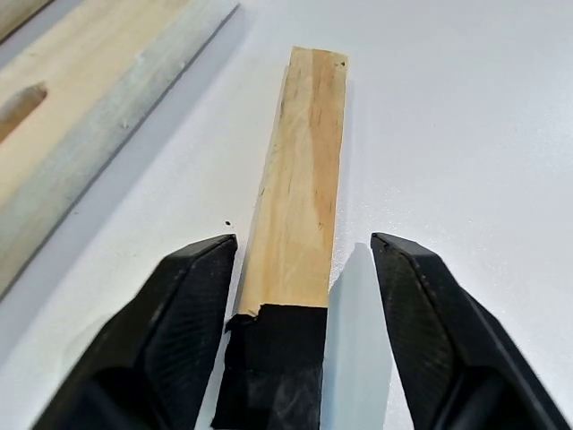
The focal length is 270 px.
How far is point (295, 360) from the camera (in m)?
0.075
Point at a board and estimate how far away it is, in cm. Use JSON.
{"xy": [287, 269], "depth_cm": 8.8}
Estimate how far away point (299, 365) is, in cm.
7.5
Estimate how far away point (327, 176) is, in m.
0.107
